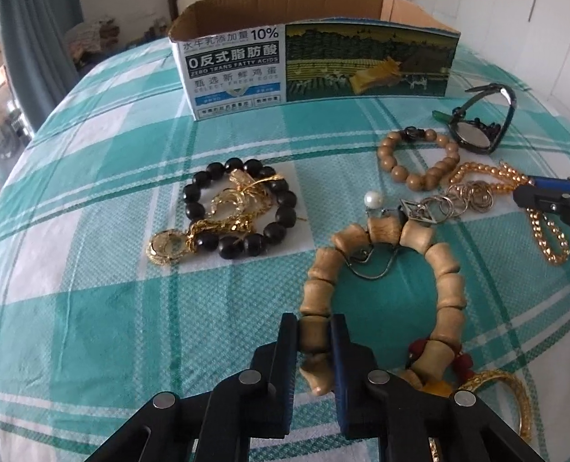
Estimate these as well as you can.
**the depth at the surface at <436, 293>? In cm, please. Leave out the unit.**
12.8

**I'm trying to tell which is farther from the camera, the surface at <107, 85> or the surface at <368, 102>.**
surface at <107, 85>

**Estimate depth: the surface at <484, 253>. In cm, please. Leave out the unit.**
14.0

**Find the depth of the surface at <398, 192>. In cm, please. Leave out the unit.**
17.0

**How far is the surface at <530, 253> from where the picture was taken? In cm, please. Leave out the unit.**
13.7

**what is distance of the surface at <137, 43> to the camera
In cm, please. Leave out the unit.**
170.6

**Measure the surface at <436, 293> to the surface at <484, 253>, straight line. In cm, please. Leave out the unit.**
4.9

